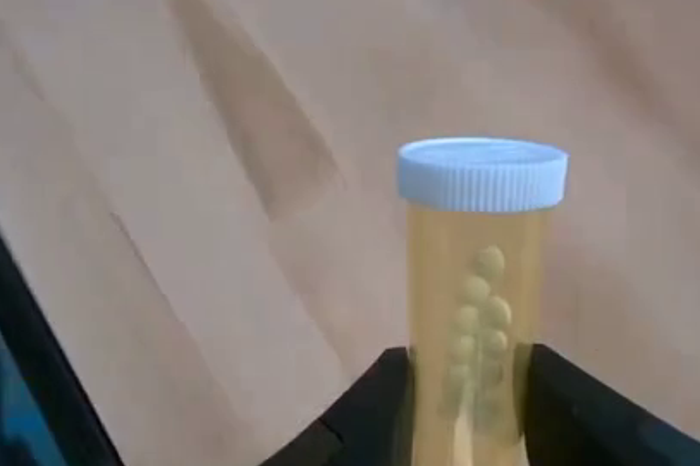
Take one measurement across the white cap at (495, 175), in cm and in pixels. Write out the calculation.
Actual size ≈ 2.6 cm
Edge pixels: (398, 175), (566, 175)
Size in the image = 566 - 398 = 168 px
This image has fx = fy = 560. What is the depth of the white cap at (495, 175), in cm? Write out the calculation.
Depth = focal length * actual size / size in the image = 560 * 2.6 / 168 = 8.7 cm
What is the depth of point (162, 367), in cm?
19.4
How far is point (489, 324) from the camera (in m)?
0.089
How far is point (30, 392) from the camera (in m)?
0.210
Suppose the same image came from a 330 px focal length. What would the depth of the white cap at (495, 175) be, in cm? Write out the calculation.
Depth = focal length * actual size / size in the image = 330 * 2.6 / 168 = 5.1 cm
